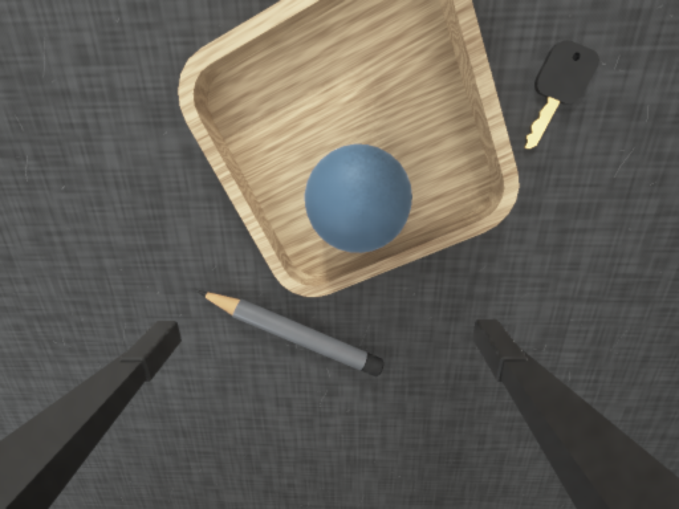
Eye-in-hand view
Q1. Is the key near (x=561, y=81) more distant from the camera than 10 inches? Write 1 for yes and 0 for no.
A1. 0

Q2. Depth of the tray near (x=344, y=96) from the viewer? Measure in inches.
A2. Approximately 7 inches

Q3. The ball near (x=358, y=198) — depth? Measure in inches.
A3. Approximately 6 inches

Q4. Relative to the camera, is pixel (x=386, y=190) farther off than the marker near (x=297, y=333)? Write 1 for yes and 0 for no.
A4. 0

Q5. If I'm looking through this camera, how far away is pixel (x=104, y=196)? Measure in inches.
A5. Approximately 8 inches

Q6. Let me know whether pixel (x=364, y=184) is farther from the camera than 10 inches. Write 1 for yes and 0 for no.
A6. 0

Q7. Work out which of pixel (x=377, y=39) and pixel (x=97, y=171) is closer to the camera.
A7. Pixel (x=377, y=39)

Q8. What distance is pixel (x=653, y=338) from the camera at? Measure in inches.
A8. Approximately 9 inches

